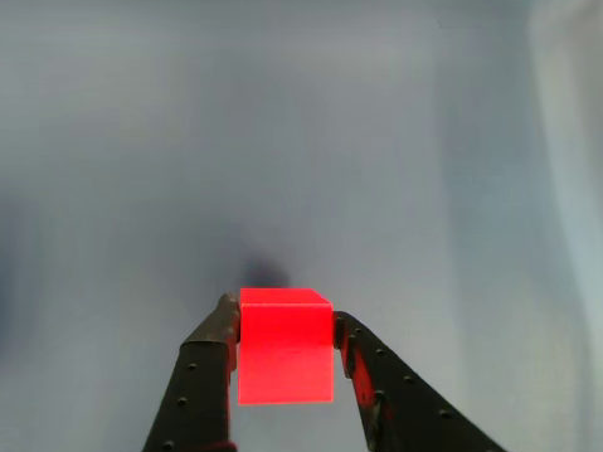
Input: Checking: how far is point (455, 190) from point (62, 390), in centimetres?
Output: I get 17.7 centimetres.
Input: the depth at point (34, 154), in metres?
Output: The camera is 0.193 metres from point (34, 154).
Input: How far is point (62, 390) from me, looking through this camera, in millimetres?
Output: The depth is 186 millimetres.
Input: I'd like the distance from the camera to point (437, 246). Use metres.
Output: I'd estimate 0.236 metres.
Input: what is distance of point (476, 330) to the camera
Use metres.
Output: 0.236 metres, roughly.
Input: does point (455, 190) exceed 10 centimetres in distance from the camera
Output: Yes.
